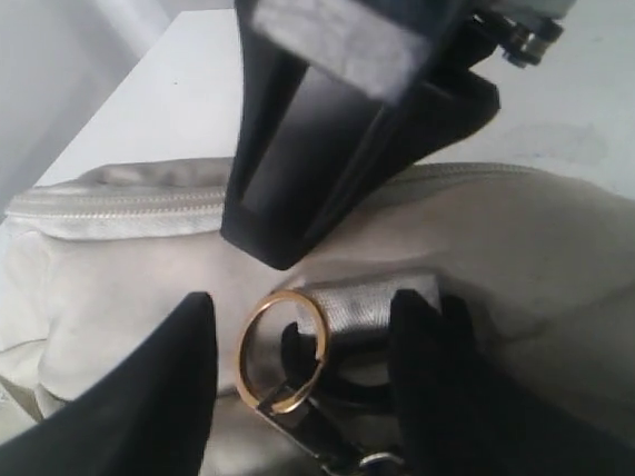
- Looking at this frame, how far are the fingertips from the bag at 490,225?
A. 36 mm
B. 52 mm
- B.
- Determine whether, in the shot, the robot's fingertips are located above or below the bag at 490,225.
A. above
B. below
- B.
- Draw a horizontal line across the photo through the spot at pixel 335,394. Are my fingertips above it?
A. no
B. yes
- B.
